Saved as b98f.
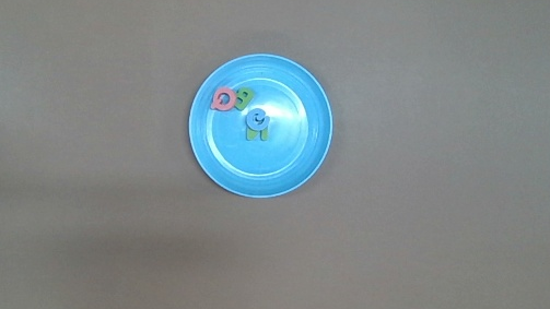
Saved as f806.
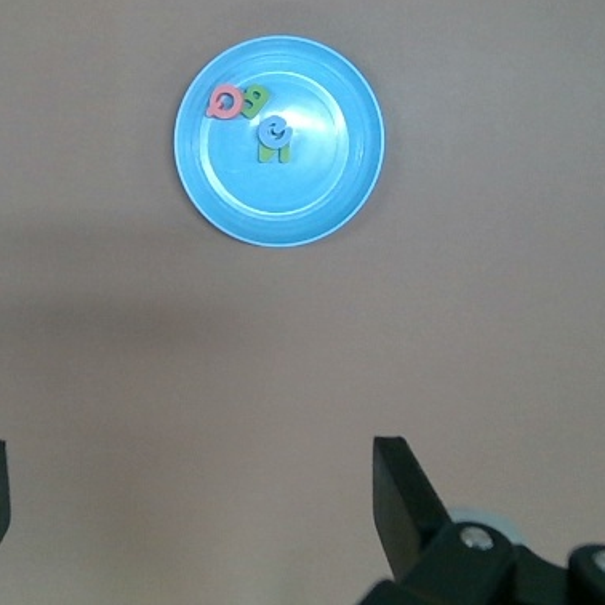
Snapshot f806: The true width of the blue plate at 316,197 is 198 mm.
